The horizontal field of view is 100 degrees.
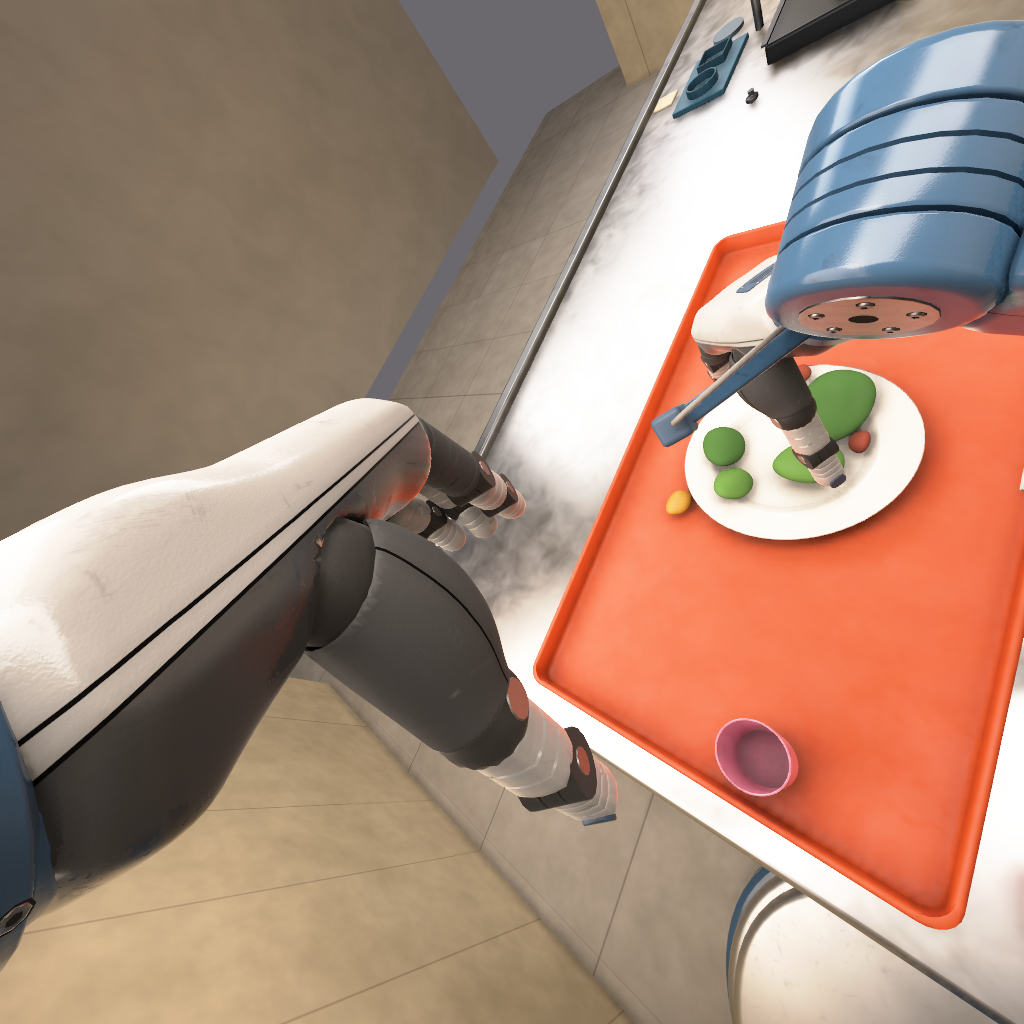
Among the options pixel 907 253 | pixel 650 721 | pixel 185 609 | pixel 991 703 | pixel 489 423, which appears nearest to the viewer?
pixel 185 609

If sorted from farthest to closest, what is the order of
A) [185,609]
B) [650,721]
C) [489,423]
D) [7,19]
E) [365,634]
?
[7,19]
[489,423]
[650,721]
[365,634]
[185,609]

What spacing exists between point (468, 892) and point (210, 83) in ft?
16.28

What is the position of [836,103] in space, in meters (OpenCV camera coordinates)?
(0.125, -0.157, 0.165)

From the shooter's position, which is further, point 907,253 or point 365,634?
point 907,253

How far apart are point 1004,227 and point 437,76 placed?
583.6 centimetres

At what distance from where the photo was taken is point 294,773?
5.038ft

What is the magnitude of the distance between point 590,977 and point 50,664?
176.0 cm

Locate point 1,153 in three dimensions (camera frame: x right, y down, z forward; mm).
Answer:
(-2930, -2058, 2466)

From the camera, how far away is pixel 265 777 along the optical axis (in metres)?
1.44

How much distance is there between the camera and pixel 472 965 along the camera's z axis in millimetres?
1079

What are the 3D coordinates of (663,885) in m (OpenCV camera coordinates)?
(0.429, 1.057, 1.215)

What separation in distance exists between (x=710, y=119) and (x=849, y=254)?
1.38 metres

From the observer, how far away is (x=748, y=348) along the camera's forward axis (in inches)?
11.74

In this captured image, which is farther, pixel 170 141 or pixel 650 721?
pixel 170 141

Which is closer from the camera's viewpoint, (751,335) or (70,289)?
(751,335)

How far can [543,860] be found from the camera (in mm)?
1431

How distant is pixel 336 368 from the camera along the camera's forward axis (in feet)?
12.93

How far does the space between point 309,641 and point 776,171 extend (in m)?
1.23

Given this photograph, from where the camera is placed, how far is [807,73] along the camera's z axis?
0.96 metres

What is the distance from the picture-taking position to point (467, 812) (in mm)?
1669

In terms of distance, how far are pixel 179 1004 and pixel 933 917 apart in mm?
1122

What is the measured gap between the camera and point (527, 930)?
4.216 ft
